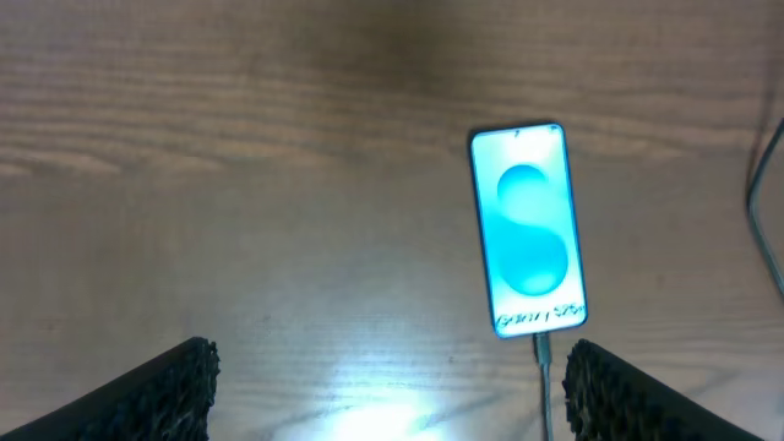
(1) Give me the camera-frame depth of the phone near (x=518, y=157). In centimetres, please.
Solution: 30.1
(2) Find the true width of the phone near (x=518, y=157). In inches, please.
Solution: 3.0
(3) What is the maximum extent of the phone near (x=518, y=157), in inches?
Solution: 6.2
